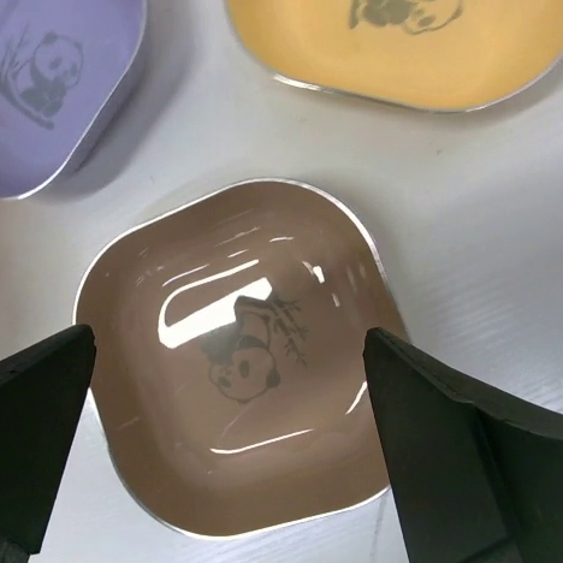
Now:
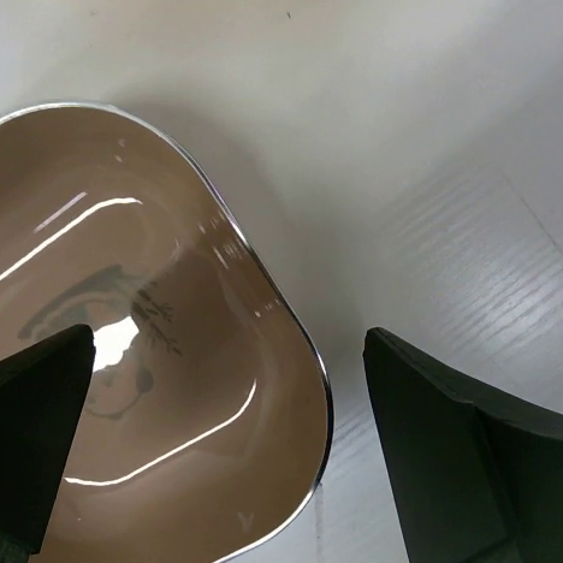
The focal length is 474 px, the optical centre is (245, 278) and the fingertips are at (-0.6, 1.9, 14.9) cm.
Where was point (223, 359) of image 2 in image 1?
[337, 375]
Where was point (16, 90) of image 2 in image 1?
[238, 168]
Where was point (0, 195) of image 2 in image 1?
[209, 229]
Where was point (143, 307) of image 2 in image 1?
[286, 325]
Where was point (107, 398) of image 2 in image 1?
[241, 386]
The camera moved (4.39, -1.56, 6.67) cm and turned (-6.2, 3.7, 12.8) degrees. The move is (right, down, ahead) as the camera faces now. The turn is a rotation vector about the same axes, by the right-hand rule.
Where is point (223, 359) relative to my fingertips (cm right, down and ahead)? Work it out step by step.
Same point in image 1: (337, 375)
Lens distortion: small
With the camera's turn undone = (337, 375) rotated by (6.2, -3.7, -12.8) degrees = (318, 303)
Parallax in x = 318 - 223 = 95 px
Pixels from centre = 318 - 245 = 73 px
Depth = (focal length · move right - pixels from centre · move ahead) / parallax = (474 · 4.39 - 73 · 6.67) / 95 = (2080.86 - 486.91) / 95 = 1593.95 / 95 = 16.8 cm
Right of the camera = (x - centre x) · depth / focal length = (223 - 245) · 16.8 / 474 = -0.8 cm
Down from the camera = (y - centre y) · depth / focal length = (359 - 278) · 16.8 / 474 = 2.9 cm
From the fingertips = (right, down, depth) - fingertips = (-0.8, 2.9, 16.8) - (-0.6, 1.9, 14.9) = (-0.2, 1.0, 1.9) cm
Between the fingers? no
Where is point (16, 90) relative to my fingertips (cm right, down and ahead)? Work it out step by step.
Same point in image 1: (238, 168)
Lens distortion: small
With the camera's turn undone = (238, 168) rotated by (6.2, -3.7, -12.8) degrees = (176, 120)
Parallax in x = 176 - 16 = 160 px
Pixels from centre = 176 - 245 = -69 px
Depth = (focal length · move right - pixels from centre · move ahead) / parallax = (474 · 4.39 - (-69) · 6.67) / 160 = (2080.86 - (-460.23)) / 160 = 2541.09 / 160 = 15.9 cm
Right of the camera ≈ -7.8 cm
Down from the camera ≈ -6.4 cm
From the fingertips = (right, down, depth) - fingertips = (-7.8, -6.4, 15.9) - (-0.6, 1.9, 14.9) = (-7.2, -8.3, 1.0) cm
Between the fingers? no
